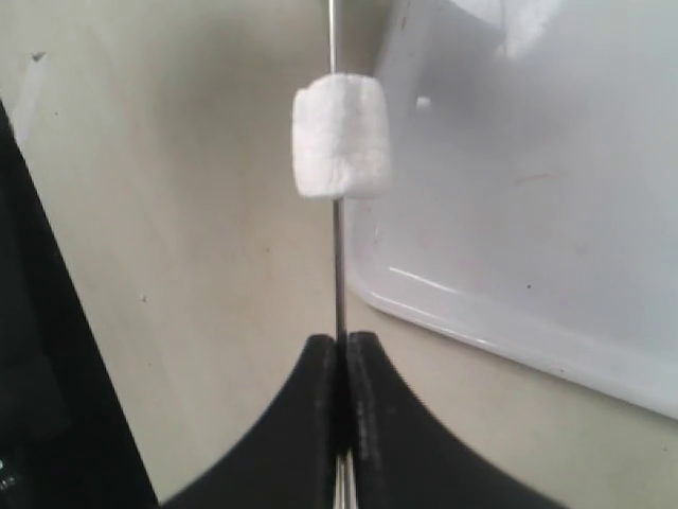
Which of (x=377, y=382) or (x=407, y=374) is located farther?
(x=407, y=374)

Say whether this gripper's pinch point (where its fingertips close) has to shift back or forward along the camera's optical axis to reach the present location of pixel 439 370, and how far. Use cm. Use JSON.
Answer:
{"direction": "forward", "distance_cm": 11.0}

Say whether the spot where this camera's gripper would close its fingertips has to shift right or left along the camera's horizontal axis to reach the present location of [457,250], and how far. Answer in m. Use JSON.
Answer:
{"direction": "right", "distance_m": 0.050}

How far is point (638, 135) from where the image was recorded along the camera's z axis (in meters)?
0.197

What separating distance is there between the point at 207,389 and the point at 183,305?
0.157 ft

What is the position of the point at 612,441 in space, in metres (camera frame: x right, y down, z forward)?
(0.105, 0.079, 0.200)

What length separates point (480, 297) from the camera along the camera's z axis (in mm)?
221

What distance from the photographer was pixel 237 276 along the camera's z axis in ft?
0.914

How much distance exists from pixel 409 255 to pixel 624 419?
0.104 meters

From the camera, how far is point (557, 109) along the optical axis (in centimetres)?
21.0

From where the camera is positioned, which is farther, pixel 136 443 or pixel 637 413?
pixel 136 443

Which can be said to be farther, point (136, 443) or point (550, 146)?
point (136, 443)

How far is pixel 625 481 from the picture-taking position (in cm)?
19.8

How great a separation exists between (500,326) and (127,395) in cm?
22.2

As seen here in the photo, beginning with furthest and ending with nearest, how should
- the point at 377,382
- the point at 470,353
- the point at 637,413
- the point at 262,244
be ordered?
the point at 262,244
the point at 470,353
the point at 637,413
the point at 377,382

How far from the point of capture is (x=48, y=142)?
0.348 m

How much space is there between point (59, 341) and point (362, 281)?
0.226 m

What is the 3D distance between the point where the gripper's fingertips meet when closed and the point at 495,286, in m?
0.119

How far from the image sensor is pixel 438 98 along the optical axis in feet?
0.758

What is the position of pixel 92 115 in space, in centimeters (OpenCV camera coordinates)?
(-15.3, -7.4, 33.0)

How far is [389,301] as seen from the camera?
0.769ft

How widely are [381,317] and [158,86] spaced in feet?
0.616

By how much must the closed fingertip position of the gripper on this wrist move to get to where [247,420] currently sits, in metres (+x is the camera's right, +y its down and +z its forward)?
(-0.049, 0.064, 0.154)

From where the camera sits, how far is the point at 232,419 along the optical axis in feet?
0.911

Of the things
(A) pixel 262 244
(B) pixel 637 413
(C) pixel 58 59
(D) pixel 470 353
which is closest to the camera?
(B) pixel 637 413

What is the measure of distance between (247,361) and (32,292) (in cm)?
18.5

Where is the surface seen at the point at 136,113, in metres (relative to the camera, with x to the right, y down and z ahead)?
(-0.120, -0.071, 0.314)
